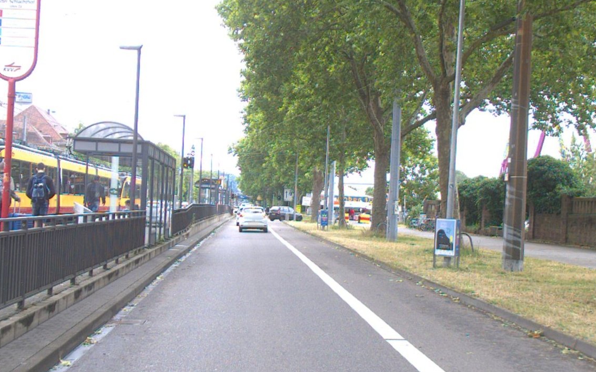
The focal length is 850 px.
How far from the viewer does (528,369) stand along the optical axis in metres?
8.39

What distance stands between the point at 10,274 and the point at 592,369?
588cm

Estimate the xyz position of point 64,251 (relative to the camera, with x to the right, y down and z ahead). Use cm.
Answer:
(-309, 82, 1111)

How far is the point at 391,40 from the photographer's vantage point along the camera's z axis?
33.6m

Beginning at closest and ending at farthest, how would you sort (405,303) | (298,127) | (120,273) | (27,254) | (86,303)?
(27,254)
(86,303)
(405,303)
(120,273)
(298,127)

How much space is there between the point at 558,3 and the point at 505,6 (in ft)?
4.94

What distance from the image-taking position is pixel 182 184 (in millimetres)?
34728

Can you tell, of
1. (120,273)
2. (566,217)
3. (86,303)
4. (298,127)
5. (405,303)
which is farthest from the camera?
(298,127)

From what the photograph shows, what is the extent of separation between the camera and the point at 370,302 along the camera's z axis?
46.3 ft

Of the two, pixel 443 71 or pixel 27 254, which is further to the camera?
pixel 443 71

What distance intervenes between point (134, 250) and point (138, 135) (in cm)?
407

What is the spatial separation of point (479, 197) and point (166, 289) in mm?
43274

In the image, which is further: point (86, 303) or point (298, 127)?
point (298, 127)

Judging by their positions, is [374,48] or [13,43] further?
[374,48]

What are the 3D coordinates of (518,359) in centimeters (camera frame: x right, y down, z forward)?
(231, 173, 898)

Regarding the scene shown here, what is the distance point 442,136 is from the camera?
2907 centimetres

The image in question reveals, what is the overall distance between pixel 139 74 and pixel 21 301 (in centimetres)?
1144

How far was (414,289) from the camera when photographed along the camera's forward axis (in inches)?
667

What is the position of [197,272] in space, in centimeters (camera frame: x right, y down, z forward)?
(-234, 191, 1972)

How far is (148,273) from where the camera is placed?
683 inches

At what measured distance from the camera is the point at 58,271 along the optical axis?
1085cm

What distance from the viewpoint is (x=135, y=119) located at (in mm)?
19603

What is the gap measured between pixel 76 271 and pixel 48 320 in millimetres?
2299
